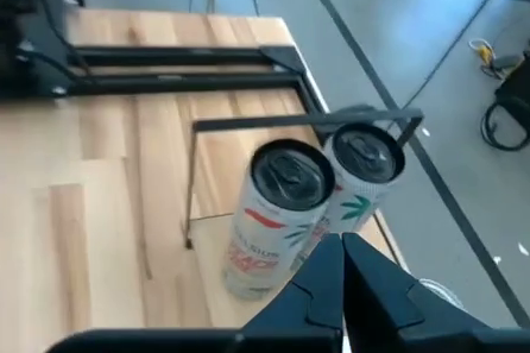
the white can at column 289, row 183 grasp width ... 4.9 centimeters
